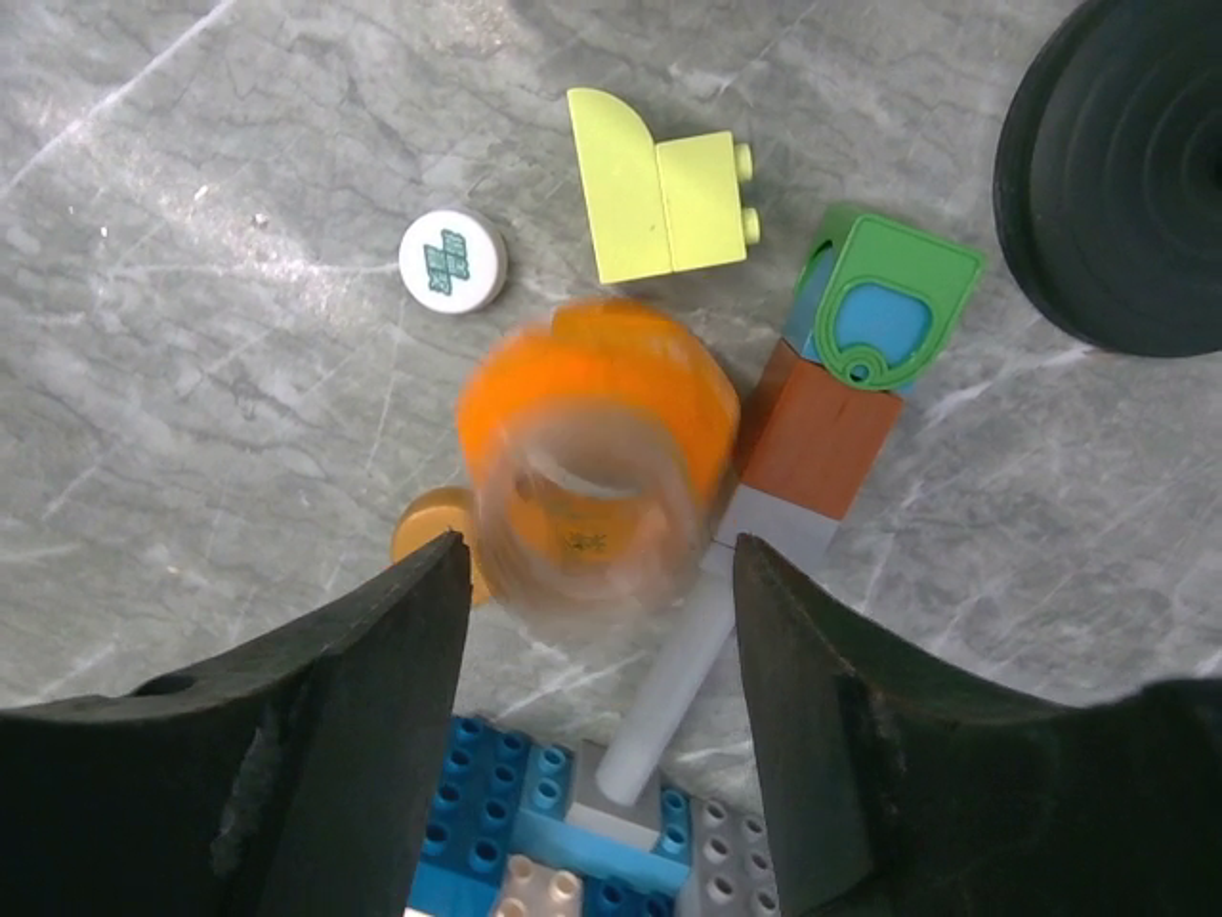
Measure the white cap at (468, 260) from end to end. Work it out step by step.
True size ≈ 3.1 cm
Endpoints: (400, 260), (506, 260)
Size in pixels = 506 - 400 = 106 px
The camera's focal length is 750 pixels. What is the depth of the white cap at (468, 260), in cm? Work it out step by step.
Depth = focal length · true size / size in pixels = 750 · 3.1 / 106 = 21.9 cm
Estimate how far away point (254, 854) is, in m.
0.07
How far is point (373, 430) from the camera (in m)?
0.24
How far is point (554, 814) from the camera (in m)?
0.25
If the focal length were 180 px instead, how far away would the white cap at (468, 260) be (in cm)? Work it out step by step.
Depth = focal length · true size / size in pixels = 180 · 3.1 / 106 = 5.3 cm
